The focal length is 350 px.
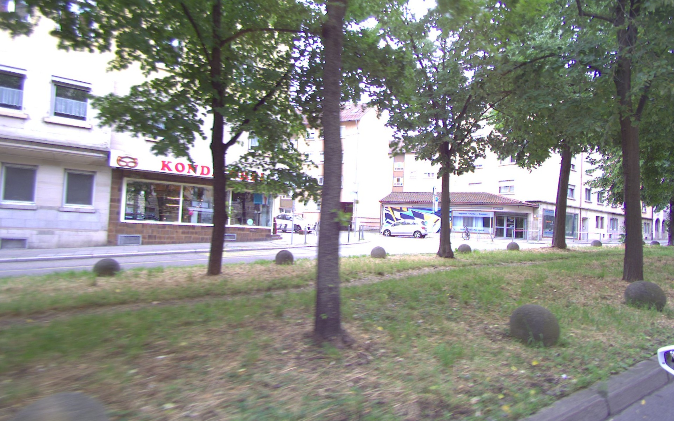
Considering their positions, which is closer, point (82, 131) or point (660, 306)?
point (660, 306)

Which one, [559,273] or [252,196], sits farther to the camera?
[252,196]

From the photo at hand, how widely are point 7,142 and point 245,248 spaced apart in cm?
942

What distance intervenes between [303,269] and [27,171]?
43.6ft

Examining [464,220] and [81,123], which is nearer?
[81,123]

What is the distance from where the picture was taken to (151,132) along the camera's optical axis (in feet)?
19.4

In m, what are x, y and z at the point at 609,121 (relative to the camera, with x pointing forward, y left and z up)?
(7.94, -6.19, 2.01)

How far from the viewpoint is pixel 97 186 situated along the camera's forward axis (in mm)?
14755

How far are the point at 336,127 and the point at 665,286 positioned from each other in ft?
23.8

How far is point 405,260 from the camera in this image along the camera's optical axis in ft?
30.6

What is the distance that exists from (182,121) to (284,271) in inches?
141

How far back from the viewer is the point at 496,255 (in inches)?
442

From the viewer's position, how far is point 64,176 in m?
14.4

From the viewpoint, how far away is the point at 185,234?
1641 centimetres

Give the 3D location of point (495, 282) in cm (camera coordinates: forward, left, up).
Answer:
(646, -292, -125)

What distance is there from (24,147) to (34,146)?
34 cm

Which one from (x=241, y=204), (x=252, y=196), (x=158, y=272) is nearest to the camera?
(x=158, y=272)

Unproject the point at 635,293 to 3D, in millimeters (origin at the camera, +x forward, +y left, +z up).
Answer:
(5194, -4451, -1165)

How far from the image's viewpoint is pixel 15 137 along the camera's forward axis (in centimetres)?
1284

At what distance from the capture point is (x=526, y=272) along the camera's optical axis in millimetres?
7792

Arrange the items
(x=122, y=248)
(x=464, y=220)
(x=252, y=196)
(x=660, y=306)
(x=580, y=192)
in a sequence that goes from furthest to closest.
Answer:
(x=580, y=192) → (x=464, y=220) → (x=252, y=196) → (x=122, y=248) → (x=660, y=306)

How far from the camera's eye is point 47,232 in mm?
13878

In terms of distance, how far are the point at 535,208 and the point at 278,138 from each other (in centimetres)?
3178
